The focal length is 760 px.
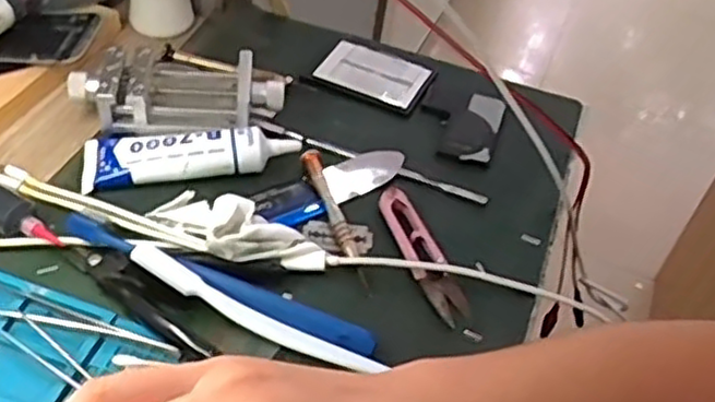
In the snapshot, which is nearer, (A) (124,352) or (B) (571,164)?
(A) (124,352)

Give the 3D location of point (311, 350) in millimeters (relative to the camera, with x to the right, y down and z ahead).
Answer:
(-24, 79, 400)

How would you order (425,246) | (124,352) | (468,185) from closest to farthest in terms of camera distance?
(124,352), (425,246), (468,185)

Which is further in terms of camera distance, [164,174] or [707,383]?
[164,174]

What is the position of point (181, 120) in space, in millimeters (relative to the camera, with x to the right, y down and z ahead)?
(-116, -53, 499)

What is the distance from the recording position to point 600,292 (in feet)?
1.848

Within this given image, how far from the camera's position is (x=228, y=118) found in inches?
19.73

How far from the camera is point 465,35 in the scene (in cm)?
271.1

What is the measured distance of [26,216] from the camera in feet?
1.400

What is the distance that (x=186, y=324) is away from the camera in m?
0.404

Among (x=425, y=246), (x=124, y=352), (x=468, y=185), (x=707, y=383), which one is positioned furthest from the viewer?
(x=468, y=185)

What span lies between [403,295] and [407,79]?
0.690 feet

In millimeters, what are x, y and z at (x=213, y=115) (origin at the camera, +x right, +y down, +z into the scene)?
(-96, -57, 502)

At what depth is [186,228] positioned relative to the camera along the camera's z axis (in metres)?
0.447

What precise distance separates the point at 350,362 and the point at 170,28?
34.4 cm

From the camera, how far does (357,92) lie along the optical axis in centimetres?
56.9

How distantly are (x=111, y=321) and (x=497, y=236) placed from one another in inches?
9.28

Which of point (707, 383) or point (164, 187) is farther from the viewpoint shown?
point (164, 187)

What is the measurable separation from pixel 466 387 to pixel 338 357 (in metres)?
0.113

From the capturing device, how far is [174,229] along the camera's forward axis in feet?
1.455

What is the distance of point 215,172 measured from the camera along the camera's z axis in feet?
1.575

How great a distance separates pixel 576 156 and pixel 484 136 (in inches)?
2.66

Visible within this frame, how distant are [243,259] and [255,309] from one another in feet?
0.103
